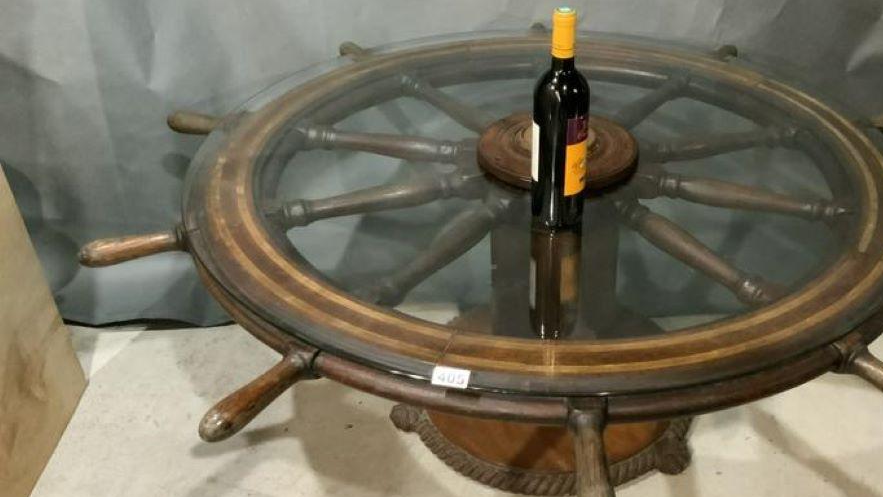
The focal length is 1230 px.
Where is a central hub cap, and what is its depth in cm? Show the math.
Position in the image: (517, 151)
Endpoints: (477, 148), (637, 154)
Size in pixels = sqrt((637 - 477)^2 + (154 - 148)^2) = 160 px
Real size ≈ 22.1 cm
Distance from the camera = focal length * real size / size in pixels = 1230 * 22.1 / 160 = 169.9 cm
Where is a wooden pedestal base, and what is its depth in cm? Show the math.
Position in the image: (541, 449)
Endpoints: (394, 425), (689, 458)
Size in pixels = sqrt((689 - 394)^2 + (458 - 425)^2) = 297 px
Real size ≈ 50.2 cm
Distance from the camera = focal length * real size / size in pixels = 1230 * 50.2 / 297 = 207.9 cm
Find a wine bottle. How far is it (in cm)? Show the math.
Position in the image: (560, 131)
Endpoints: (556, 226), (564, 8)
Size in pixels = sqrt((564 - 556)^2 + (226 - 8)^2) = 218 px
Real size ≈ 26.7 cm
Distance from the camera = focal length * real size / size in pixels = 1230 * 26.7 / 218 = 150.6 cm
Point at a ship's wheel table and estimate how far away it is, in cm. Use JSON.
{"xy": [464, 267], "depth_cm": 158.6}
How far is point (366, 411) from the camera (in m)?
2.210
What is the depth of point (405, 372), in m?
1.344
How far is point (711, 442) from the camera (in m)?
2.174
